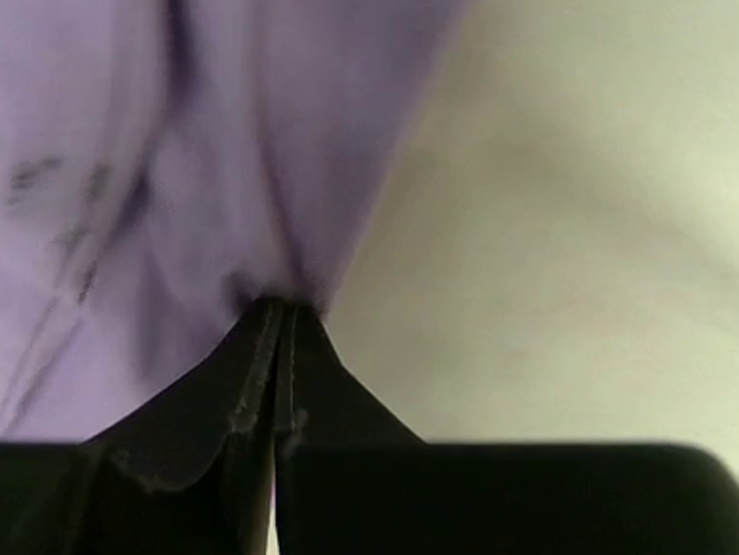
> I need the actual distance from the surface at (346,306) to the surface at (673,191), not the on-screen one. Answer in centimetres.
6.2 cm
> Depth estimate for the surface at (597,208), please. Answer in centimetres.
12.8 cm
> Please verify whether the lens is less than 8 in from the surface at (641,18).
yes
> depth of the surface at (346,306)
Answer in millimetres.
148 mm
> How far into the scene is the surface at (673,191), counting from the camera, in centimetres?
12.5 cm
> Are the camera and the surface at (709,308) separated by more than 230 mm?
no
